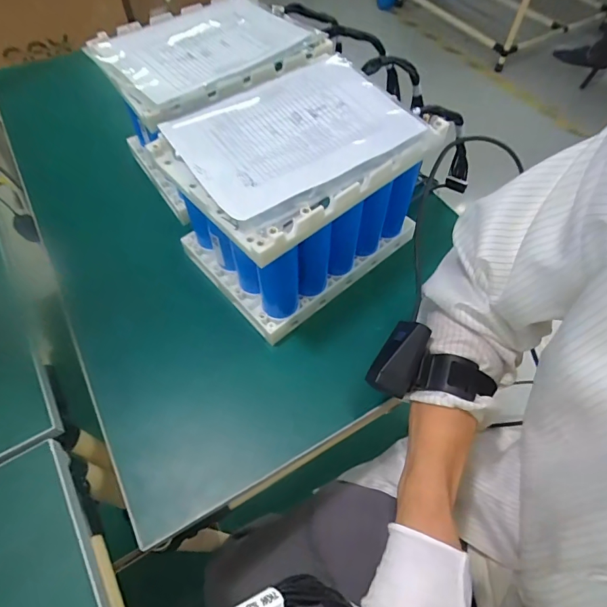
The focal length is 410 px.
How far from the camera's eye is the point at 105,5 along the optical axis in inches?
55.18

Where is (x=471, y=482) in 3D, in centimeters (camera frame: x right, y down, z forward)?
(18.1, 19.4, 44.5)

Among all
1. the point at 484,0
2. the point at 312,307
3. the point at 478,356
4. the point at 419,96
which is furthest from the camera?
the point at 484,0

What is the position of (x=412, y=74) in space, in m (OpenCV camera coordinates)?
(0.130, -0.272, 0.490)

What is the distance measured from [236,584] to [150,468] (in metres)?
0.234

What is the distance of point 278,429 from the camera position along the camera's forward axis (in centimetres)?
42.2

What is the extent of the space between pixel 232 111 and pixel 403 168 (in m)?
0.176

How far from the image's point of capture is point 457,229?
38.4 centimetres

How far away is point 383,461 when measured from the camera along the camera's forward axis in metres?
0.527

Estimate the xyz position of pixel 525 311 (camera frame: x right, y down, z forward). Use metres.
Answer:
(0.173, 0.007, 0.320)

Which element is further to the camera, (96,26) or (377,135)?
(96,26)

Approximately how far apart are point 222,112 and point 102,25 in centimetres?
143.8

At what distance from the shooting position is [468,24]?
2.040m

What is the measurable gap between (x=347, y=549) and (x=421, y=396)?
23.8 centimetres

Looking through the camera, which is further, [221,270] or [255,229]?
[221,270]

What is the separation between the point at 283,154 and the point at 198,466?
30.7 cm

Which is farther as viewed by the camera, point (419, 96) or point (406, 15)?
point (406, 15)

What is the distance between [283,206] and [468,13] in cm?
233.5

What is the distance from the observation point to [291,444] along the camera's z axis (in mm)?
416

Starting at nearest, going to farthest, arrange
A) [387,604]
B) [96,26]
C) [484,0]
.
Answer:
1. [387,604]
2. [96,26]
3. [484,0]

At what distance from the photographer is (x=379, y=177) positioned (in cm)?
37.7

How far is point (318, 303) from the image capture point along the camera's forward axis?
47.0 centimetres

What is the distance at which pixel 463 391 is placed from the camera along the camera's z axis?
35.5 centimetres
